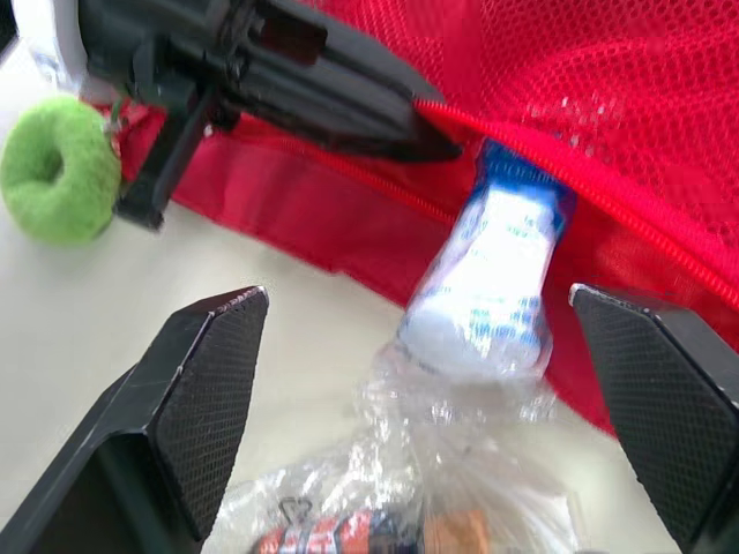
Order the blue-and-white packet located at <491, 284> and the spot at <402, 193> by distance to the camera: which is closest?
The blue-and-white packet located at <491, 284>
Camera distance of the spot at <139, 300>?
7.3 inches
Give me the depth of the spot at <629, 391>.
3.1 inches
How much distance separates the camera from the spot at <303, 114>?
5.2 inches
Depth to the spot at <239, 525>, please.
5.5 inches
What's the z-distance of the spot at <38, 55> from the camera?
5.2 inches
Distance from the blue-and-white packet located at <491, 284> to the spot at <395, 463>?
2.4 inches
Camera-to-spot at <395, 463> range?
5.2 inches
